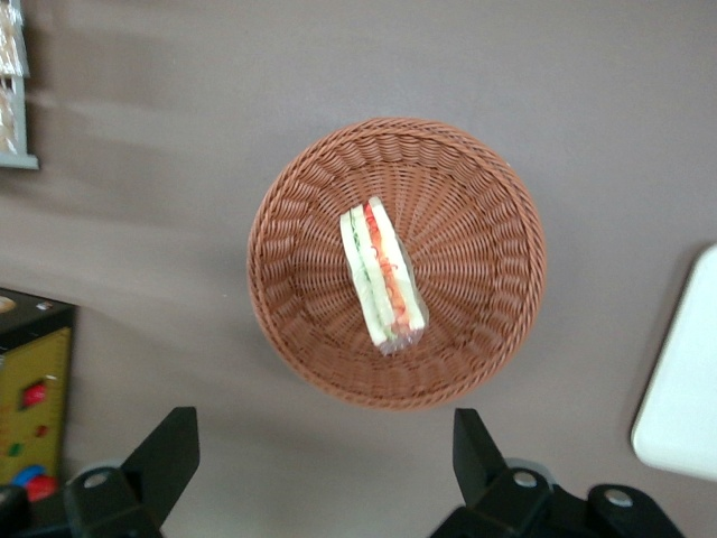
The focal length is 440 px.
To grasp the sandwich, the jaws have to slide right.
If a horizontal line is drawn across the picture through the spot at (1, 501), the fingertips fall above it.
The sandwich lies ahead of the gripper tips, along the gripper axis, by 23 cm.
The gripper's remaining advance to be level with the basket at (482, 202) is 30 cm.
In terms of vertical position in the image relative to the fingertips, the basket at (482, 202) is further up.
